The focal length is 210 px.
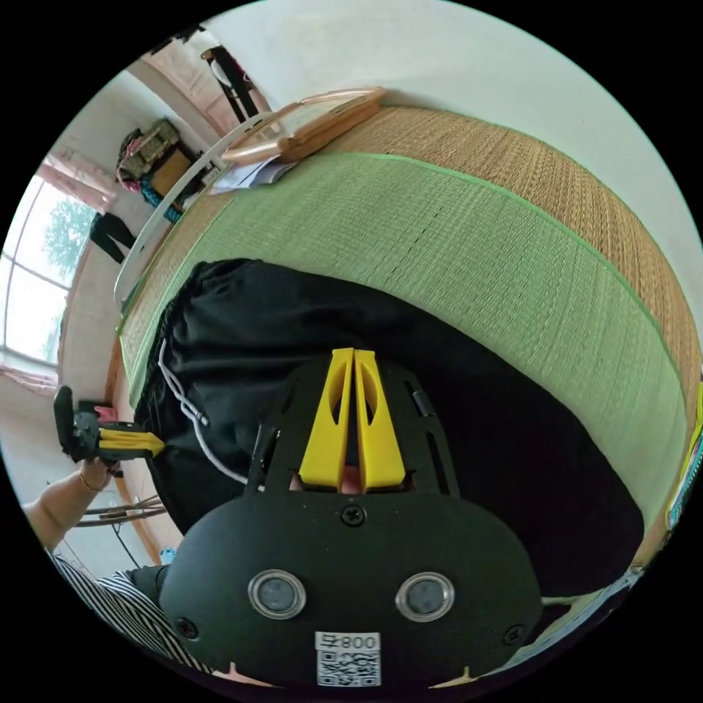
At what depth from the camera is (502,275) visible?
0.776 ft

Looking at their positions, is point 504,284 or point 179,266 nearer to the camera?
point 504,284

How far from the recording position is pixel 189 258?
479 mm

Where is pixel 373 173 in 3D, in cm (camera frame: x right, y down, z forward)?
(3.7, -39.0, 32.9)

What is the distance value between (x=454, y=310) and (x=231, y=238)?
0.54m

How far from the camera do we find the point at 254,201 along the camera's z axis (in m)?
0.43

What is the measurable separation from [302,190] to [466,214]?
14.07 inches

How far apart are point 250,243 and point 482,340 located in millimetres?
489

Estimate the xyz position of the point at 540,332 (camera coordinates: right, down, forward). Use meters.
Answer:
(0.251, -0.037, 0.212)

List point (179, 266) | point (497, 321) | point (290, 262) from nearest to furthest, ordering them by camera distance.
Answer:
point (497, 321), point (290, 262), point (179, 266)

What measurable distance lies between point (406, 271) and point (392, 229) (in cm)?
8.6

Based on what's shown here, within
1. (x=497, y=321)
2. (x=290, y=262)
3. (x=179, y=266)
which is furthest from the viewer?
(x=179, y=266)

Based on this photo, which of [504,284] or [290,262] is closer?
[504,284]

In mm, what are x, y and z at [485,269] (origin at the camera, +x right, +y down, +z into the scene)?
(184, -127, 245)

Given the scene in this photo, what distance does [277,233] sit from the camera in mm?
368

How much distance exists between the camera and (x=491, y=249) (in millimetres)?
245

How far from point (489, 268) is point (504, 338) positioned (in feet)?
0.34

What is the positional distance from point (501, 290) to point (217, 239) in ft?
2.17

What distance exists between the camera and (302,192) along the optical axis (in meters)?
0.38

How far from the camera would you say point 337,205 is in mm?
336

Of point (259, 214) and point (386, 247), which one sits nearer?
point (386, 247)

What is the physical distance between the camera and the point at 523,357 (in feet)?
0.71

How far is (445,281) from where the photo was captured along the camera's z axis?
0.26 metres
